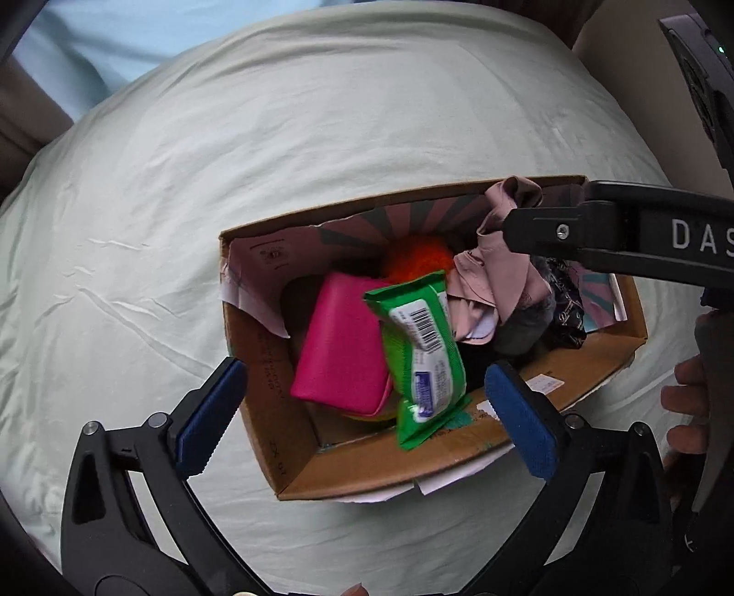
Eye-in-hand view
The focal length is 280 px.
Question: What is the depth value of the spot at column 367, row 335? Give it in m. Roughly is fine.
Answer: It's 0.19 m away.

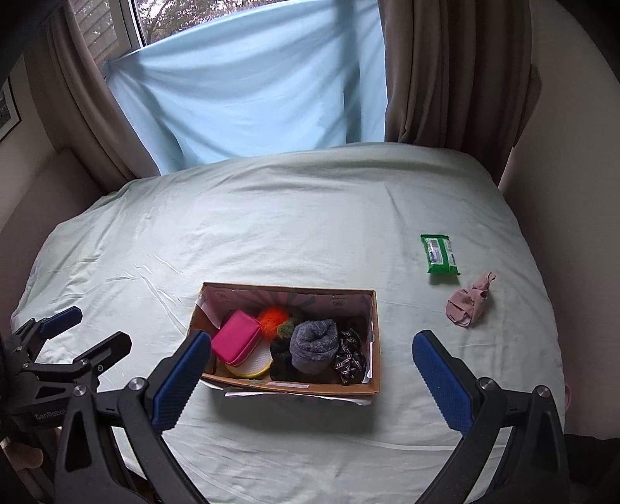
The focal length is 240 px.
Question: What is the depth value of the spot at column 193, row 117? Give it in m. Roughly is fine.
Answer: It's 0.83 m away.

